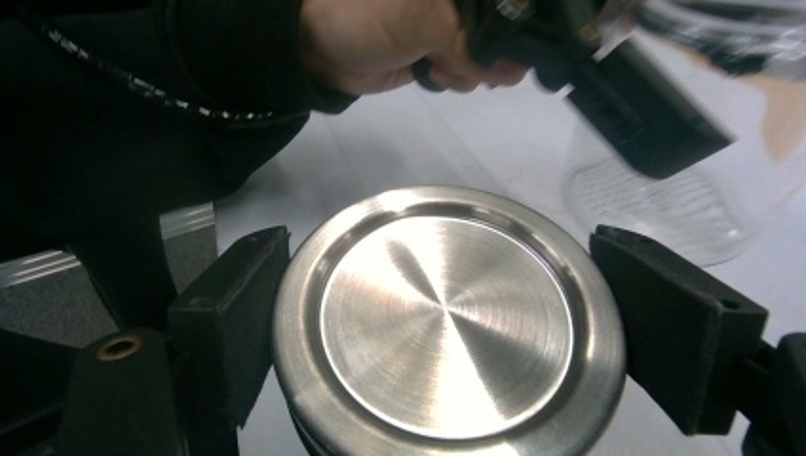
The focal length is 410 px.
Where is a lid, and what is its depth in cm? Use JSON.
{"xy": [449, 342], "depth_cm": 7.2}
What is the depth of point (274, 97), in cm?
21.6
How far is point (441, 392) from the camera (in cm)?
6.7
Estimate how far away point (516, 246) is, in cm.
8.3
